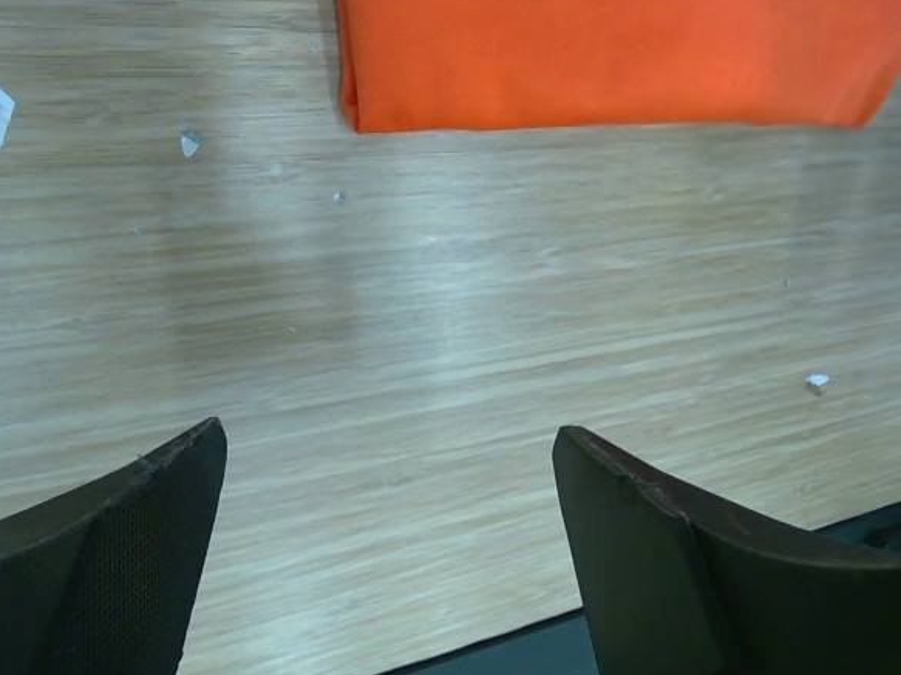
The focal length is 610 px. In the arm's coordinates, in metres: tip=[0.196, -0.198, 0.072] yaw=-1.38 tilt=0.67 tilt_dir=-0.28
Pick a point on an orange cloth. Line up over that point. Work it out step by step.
Orange cloth: pixel (431, 59)
Where the gripper would land: (332, 369)
Error right in the image ≈ 0.025 m
Error up in the image ≈ 0.095 m
Image right, in the arm's axes = (cos(yaw), sin(yaw)) = (cos(-1.38), sin(-1.38)) = (0.190, -0.982)
Image up, in the arm's axes = (-sin(yaw), cos(yaw)) = (0.982, 0.190)
Move = error right · image right + error up · image up = 0.025 · (0.190, -0.982) + 0.095 · (0.982, 0.190) = (0.098, -0.007) m
New position = tip + move = (0.196, -0.198) + (0.098, -0.007) = (0.294, -0.205) m
Length of the move = √(0.098² + (-0.007)²) = 0.098 m
Already lined up (within 0.02 m)? 0.098 ≥ 0.02, so no
